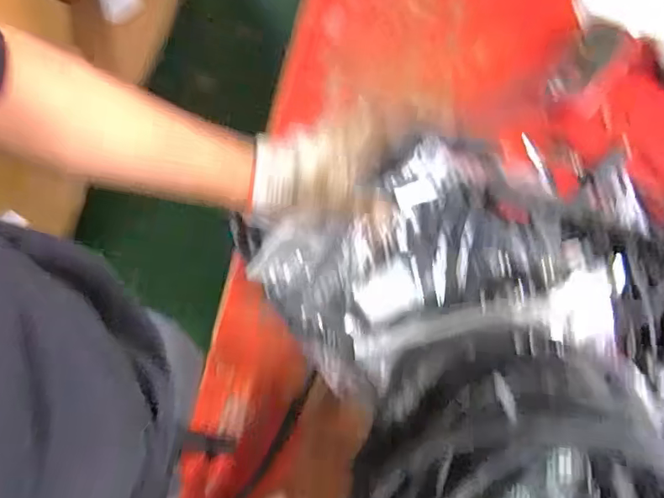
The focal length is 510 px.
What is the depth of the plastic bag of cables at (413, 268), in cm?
64.4
